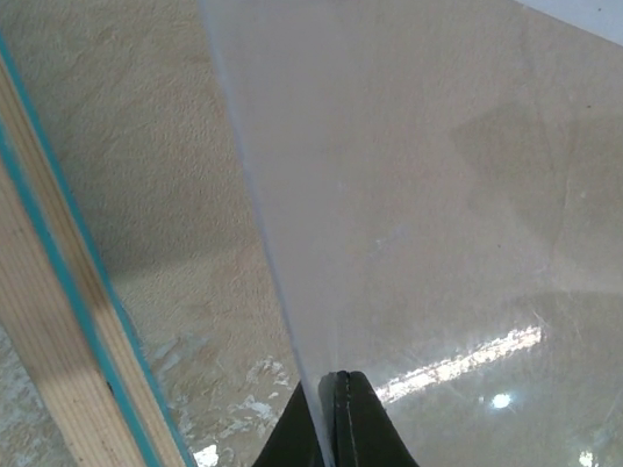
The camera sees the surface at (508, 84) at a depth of 14.8 centimeters.
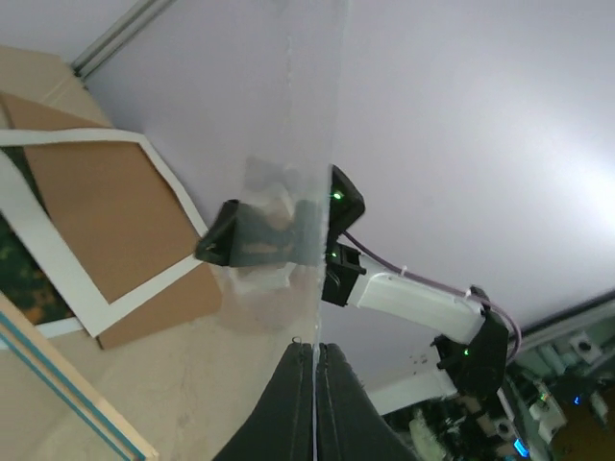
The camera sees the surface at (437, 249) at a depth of 78.2 centimeters.
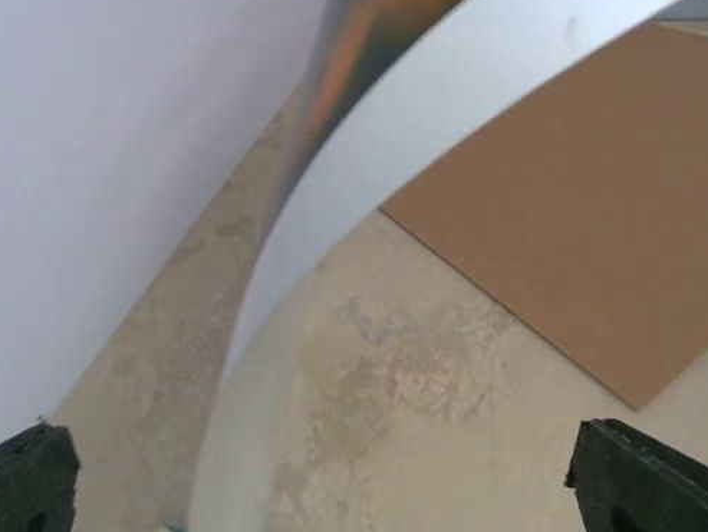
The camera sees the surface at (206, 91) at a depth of 58.4 centimeters.
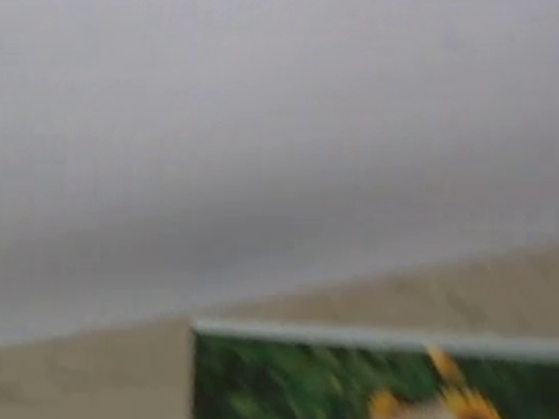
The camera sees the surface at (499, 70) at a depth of 71.7 centimeters.
